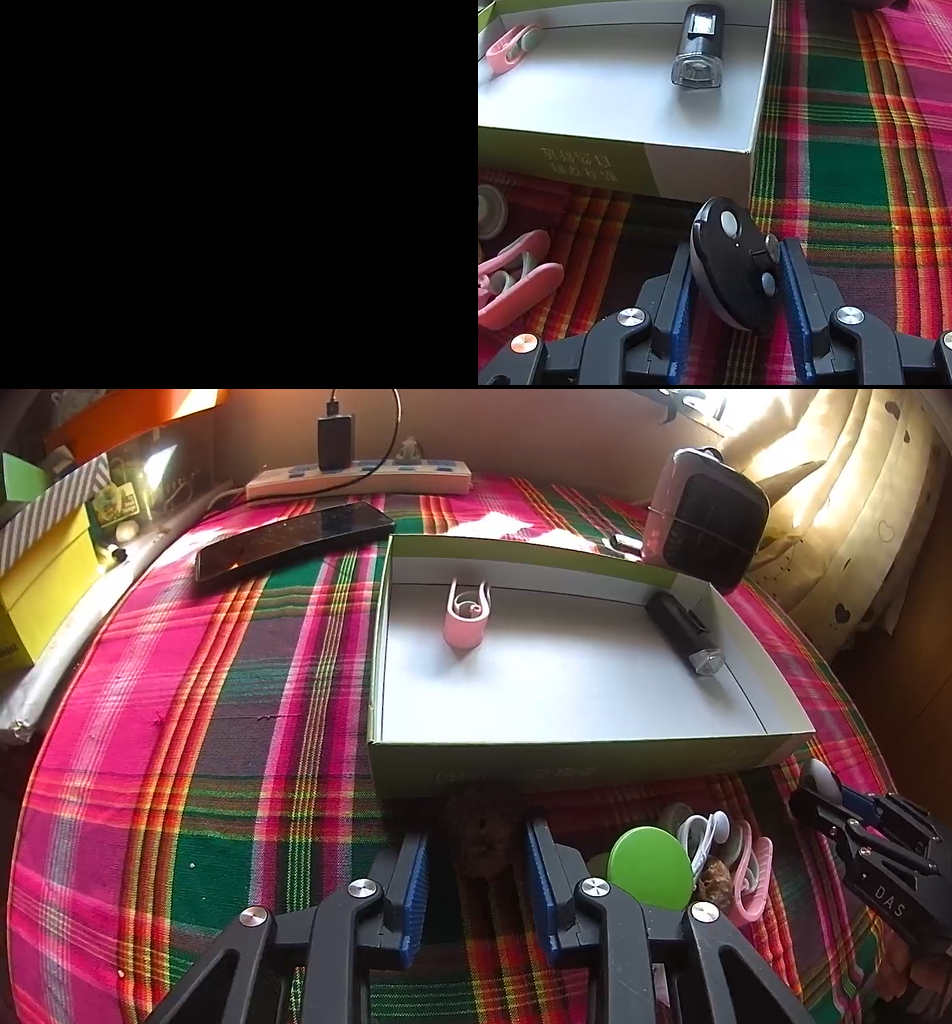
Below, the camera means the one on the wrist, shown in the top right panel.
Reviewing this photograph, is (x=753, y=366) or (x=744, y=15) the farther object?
(x=744, y=15)

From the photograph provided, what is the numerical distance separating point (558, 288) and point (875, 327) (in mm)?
117

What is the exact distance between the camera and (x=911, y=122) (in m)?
0.169

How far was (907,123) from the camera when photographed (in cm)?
16.8

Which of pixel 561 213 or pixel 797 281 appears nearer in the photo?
pixel 797 281

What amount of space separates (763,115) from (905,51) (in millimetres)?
124

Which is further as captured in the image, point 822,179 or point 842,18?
point 842,18

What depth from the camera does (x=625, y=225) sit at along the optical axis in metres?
0.148

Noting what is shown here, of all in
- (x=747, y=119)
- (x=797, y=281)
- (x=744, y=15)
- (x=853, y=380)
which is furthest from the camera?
(x=744, y=15)

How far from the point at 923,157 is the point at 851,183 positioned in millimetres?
44

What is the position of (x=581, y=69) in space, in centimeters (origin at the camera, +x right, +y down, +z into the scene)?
(-8.8, -7.8, 21.1)

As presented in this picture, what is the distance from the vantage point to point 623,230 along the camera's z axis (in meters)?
0.146

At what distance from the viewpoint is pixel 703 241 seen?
0.328ft

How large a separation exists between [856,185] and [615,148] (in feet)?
0.337

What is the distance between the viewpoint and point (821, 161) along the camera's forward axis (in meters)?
0.159

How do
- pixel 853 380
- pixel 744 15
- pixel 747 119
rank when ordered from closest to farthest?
1. pixel 853 380
2. pixel 747 119
3. pixel 744 15

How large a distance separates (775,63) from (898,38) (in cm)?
10.3

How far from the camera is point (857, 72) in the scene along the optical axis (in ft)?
0.645

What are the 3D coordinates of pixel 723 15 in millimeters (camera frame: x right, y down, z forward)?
(4, -110, 205)

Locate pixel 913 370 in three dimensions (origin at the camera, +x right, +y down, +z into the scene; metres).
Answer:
(0.043, 0.042, 0.065)

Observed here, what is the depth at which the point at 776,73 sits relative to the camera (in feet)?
0.650

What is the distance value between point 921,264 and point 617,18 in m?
0.247

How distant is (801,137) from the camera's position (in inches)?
6.63
